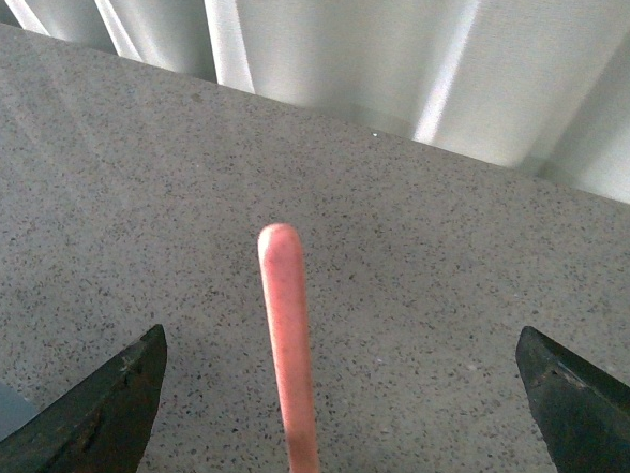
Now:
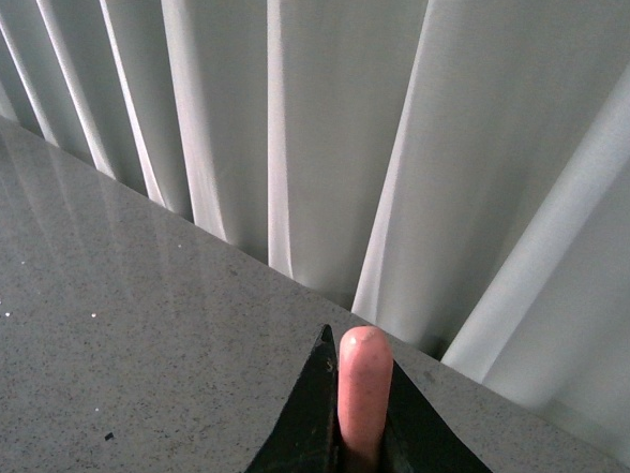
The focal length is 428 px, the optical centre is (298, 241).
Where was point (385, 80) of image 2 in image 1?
out of view
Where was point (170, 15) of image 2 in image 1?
out of view
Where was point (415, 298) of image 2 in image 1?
[150, 0]
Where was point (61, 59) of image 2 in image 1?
out of view
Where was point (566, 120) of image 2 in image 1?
out of view
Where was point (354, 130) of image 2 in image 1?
out of view
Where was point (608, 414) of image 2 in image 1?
[370, 84]
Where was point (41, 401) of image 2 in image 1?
out of view
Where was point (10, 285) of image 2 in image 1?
out of view
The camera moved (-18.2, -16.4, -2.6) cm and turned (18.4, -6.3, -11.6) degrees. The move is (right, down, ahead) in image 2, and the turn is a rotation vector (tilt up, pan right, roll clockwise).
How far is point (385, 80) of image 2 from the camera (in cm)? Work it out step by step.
Same point in image 1: out of view, so can't triangulate
Depth ≈ 37.5 cm
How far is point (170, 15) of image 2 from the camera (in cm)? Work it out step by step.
Same point in image 1: out of view, so can't triangulate
Depth ≈ 44.1 cm
